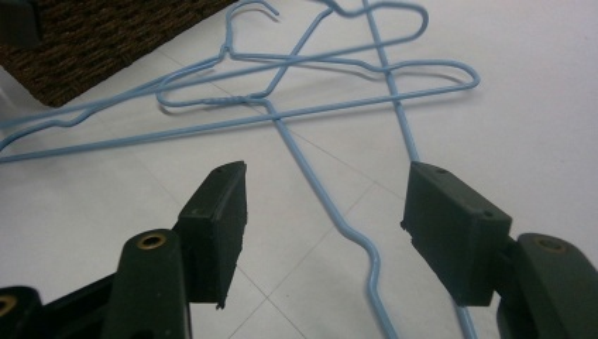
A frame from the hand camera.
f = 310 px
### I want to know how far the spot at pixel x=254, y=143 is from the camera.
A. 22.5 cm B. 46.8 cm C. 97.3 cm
A

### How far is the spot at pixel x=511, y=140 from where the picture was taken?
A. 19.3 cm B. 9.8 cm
A

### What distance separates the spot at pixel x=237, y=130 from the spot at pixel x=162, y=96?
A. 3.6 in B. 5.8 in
A

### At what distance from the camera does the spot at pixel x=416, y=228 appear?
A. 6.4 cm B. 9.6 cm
B

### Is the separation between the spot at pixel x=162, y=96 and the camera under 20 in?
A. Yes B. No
A

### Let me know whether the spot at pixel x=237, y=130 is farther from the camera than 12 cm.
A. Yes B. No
A

